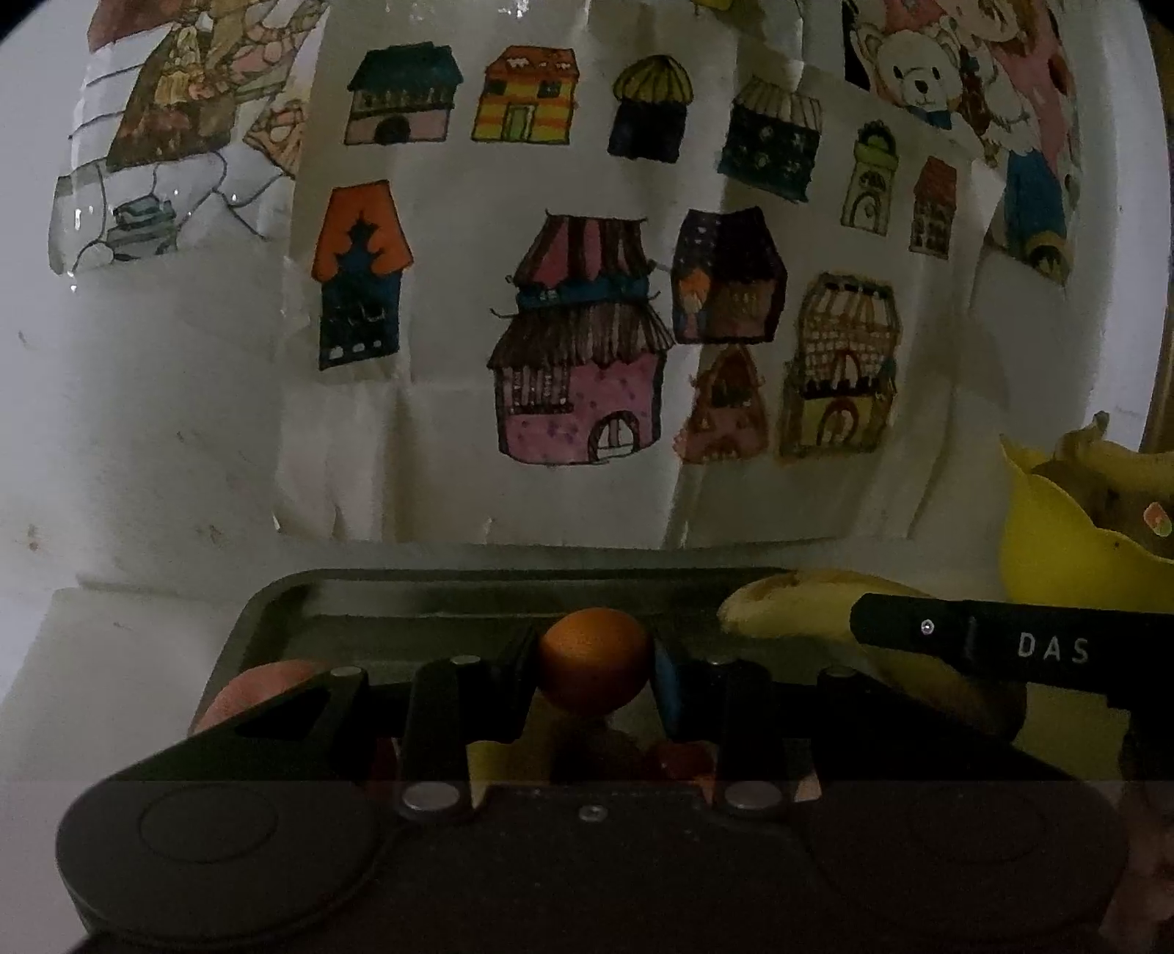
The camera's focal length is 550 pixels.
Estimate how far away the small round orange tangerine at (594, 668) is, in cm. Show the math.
Physical size ≈ 3.0 cm
Opposite edges: (593, 608), (596, 716)
Size in pixels = √((596 − 593)² + (716 − 608)²) = 108 px
Depth = focal length × physical size / size in pixels = 550 × 3.0 / 108 = 15.3 cm
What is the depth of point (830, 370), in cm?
26.6
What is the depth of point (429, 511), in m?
0.24
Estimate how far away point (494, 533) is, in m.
0.25
